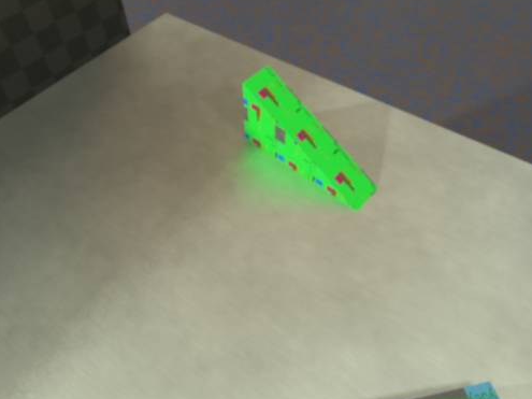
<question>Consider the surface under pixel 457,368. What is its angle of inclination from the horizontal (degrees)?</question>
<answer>0 deg.</answer>
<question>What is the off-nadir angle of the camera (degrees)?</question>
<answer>36 deg.</answer>
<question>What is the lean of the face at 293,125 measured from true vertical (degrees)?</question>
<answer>62 deg.</answer>
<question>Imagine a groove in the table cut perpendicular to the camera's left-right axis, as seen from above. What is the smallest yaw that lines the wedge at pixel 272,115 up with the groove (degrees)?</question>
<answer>49 deg.</answer>
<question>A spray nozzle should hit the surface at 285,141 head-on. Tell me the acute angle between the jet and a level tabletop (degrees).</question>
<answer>1 deg.</answer>
